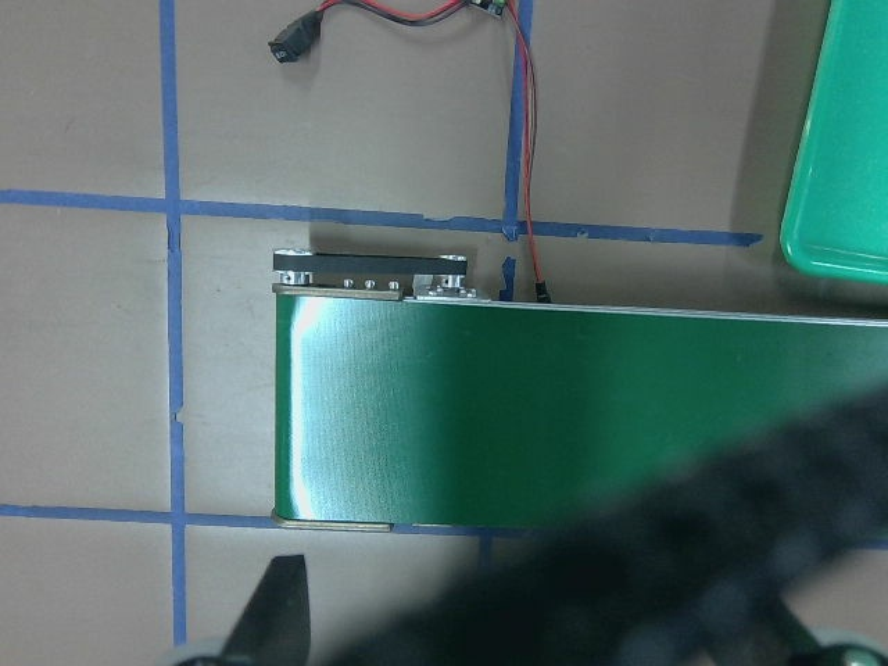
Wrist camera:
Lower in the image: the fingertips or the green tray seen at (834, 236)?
the fingertips

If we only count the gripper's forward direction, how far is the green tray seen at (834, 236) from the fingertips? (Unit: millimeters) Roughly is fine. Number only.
323

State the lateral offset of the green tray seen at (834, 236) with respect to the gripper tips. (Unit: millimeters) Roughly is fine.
273 right

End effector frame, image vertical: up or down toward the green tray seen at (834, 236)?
up

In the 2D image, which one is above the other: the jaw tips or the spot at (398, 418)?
the spot at (398, 418)

